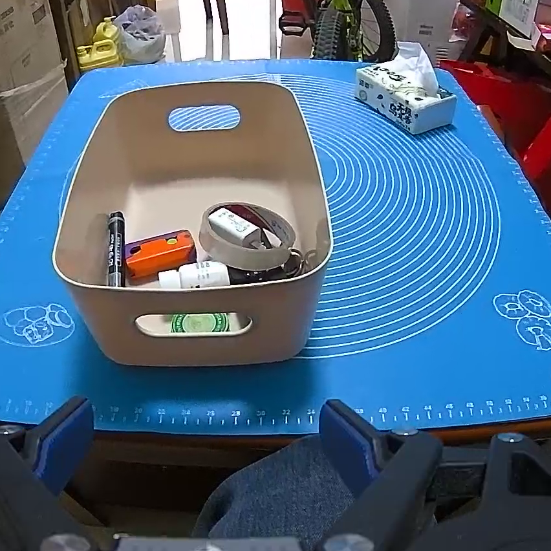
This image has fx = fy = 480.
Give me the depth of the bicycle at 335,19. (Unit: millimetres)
882 millimetres

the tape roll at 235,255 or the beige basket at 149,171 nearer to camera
the tape roll

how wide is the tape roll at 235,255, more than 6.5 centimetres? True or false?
true

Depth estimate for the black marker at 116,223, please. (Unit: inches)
18.7 inches

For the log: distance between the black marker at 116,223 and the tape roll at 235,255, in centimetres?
13.3 centimetres

